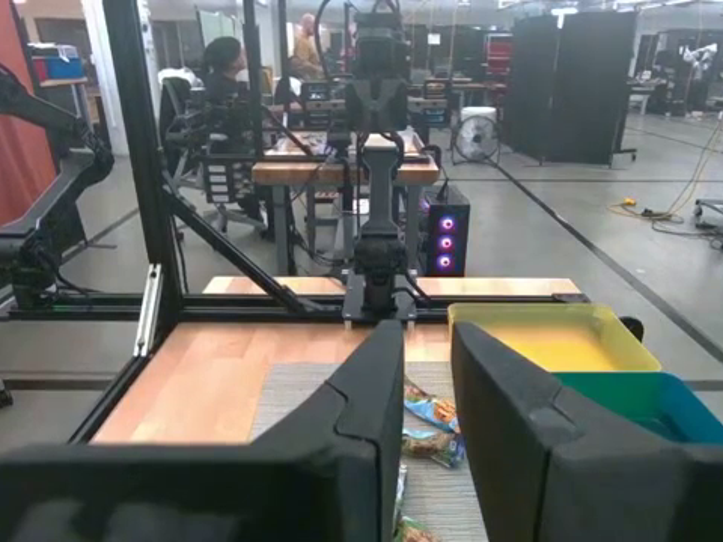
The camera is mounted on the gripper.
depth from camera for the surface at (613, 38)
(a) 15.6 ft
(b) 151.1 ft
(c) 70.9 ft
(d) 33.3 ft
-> (a) 15.6 ft
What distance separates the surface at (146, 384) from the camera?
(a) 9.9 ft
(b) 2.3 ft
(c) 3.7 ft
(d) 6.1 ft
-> (b) 2.3 ft
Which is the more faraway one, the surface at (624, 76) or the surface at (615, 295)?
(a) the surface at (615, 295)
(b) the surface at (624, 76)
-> (b) the surface at (624, 76)
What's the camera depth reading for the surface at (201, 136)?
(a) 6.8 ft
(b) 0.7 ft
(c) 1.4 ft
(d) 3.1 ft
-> (a) 6.8 ft
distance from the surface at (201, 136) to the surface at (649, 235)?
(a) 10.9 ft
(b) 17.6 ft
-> (a) 10.9 ft
